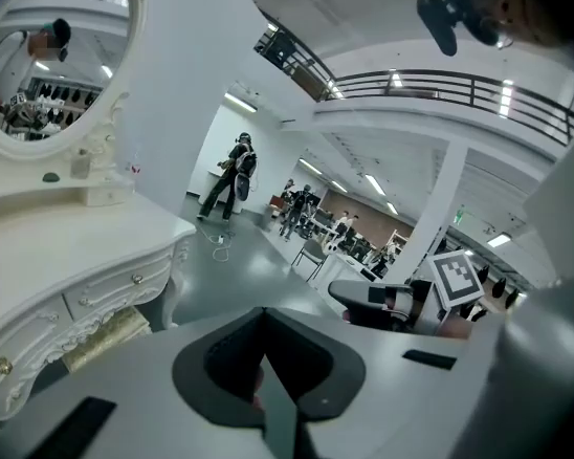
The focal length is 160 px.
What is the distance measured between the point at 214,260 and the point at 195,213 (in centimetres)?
138.5

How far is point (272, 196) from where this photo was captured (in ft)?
15.159

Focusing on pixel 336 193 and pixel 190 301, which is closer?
pixel 190 301

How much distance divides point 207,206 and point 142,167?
7.099ft

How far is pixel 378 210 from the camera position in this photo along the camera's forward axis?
533.6 centimetres

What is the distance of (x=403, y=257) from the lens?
56.66 inches

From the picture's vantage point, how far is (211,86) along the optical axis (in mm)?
598

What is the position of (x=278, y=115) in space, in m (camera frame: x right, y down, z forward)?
(-0.160, -2.831, 3.422)

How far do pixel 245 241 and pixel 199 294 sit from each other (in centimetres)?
145.0

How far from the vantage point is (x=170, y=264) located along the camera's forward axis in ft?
1.437

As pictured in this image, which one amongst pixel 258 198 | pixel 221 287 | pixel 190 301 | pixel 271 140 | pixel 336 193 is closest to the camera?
pixel 190 301

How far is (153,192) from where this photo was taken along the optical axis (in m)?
0.608

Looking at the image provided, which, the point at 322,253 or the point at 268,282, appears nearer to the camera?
the point at 268,282

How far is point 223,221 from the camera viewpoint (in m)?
2.875

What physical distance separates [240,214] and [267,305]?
9.379 ft

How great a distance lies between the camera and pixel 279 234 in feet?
15.905

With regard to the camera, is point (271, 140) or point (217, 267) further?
point (271, 140)

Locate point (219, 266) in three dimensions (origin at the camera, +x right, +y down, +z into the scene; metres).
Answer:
(-0.736, 0.414, 1.605)

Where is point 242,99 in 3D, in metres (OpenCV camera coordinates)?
(-0.787, -2.518, 2.429)

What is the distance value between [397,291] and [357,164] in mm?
4676

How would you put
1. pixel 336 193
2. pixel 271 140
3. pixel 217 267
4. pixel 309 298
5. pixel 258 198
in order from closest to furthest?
1. pixel 217 267
2. pixel 309 298
3. pixel 271 140
4. pixel 258 198
5. pixel 336 193

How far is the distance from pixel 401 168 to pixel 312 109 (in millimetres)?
2188

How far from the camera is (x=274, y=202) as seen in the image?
4.692 m
